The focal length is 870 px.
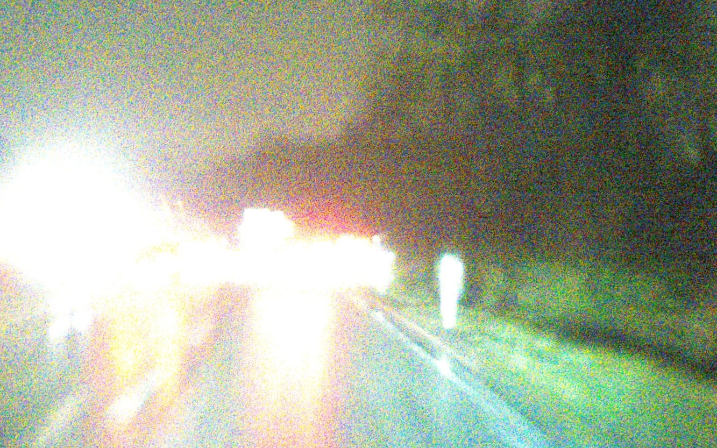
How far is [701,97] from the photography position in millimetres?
20895

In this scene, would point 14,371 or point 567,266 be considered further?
point 567,266

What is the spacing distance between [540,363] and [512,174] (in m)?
32.6

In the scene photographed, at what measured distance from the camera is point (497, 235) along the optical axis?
106ft

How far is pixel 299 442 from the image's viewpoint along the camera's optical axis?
6521 mm

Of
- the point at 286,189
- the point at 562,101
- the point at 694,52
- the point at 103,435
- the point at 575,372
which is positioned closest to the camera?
the point at 103,435

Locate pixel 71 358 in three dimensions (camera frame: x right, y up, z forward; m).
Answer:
(-3.79, -1.69, 11.31)

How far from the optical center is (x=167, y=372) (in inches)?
389

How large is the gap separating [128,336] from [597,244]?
12887 millimetres

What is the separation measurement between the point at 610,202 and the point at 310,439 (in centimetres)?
1999

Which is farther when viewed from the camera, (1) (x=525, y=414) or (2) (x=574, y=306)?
(2) (x=574, y=306)

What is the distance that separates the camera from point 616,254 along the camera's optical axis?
21635 millimetres

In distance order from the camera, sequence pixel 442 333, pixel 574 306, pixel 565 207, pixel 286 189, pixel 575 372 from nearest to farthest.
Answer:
1. pixel 575 372
2. pixel 442 333
3. pixel 574 306
4. pixel 565 207
5. pixel 286 189

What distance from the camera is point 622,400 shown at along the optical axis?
8.35 m

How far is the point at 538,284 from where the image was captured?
21.2 m

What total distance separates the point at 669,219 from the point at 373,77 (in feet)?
55.3

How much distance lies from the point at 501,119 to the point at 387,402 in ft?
119

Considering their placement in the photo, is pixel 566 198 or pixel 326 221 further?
pixel 326 221

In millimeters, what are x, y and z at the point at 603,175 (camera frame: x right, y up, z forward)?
(7245, 1372, 25997)

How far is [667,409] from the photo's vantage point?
26.3 ft

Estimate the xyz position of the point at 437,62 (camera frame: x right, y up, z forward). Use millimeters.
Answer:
(3128, 6162, 34953)

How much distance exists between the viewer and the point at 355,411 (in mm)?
7917

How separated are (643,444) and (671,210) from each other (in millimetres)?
17397
